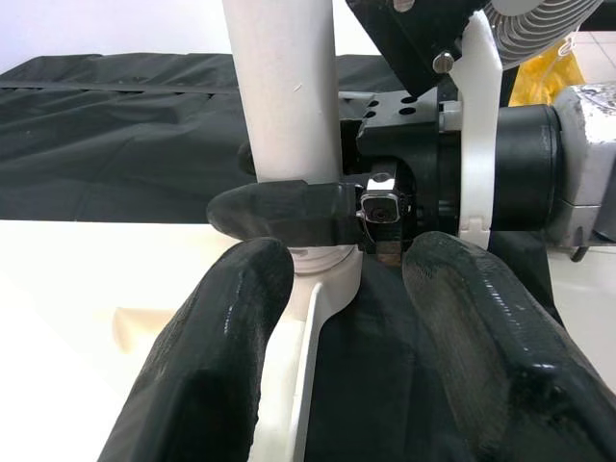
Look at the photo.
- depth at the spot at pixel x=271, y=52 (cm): 13
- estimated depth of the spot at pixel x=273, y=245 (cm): 10
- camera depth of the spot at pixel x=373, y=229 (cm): 13
